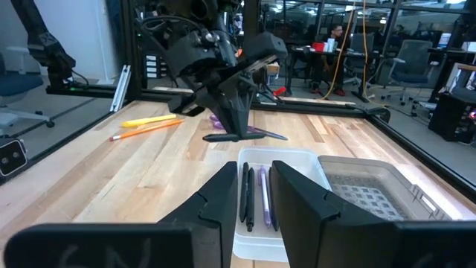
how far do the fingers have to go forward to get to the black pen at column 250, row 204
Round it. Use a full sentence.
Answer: The fingertips would come level with the black pen at column 250, row 204 after a forward move of 19 centimeters.
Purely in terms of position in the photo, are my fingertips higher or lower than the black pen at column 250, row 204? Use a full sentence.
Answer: In the photo, the fingertips appear higher than the black pen at column 250, row 204.
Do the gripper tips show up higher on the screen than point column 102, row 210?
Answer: Yes.
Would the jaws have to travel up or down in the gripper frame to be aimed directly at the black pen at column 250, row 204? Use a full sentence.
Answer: To aim directly at the black pen at column 250, row 204, the end effector must shift, in its own frame, down.
